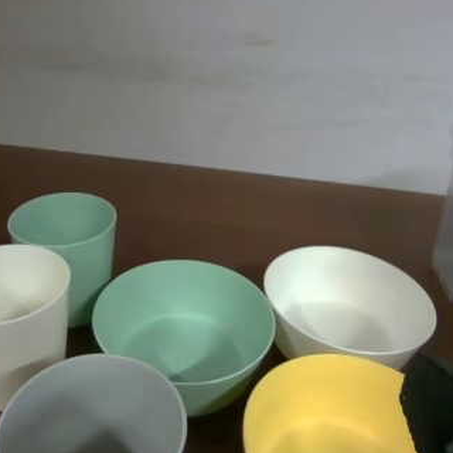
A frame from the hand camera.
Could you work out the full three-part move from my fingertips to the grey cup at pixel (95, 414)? 4.7 cm left; 11.8 cm down; 9.2 cm forward.
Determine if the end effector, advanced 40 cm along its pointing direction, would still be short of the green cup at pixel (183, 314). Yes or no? No.
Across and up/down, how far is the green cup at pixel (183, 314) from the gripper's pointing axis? 0.5 cm left; 16.1 cm down.
